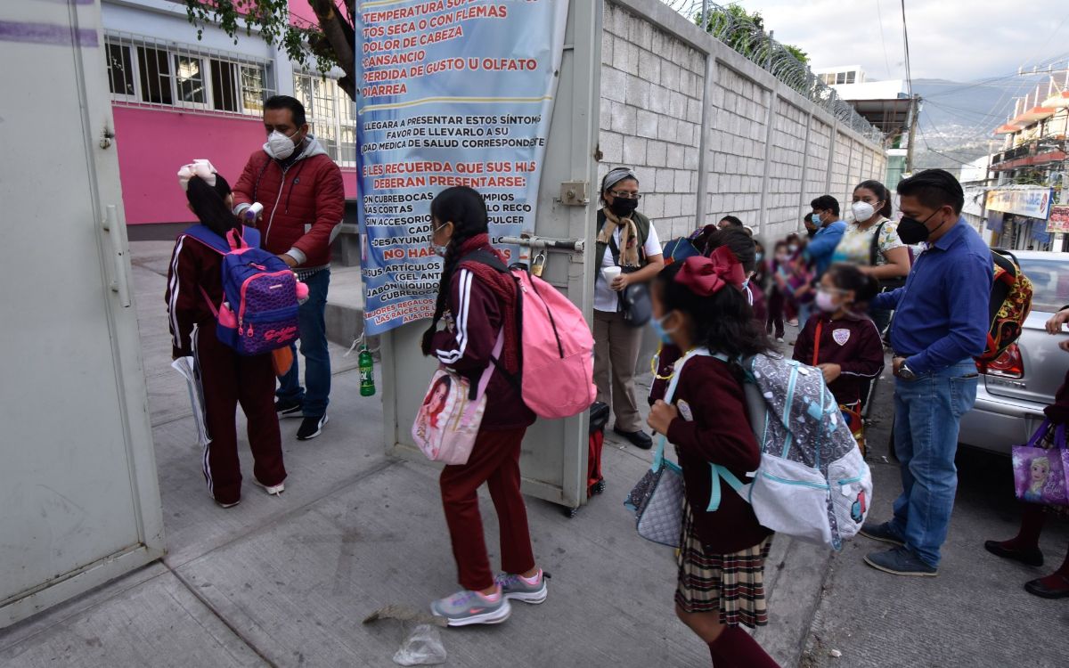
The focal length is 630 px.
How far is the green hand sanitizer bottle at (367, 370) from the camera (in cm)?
468.0
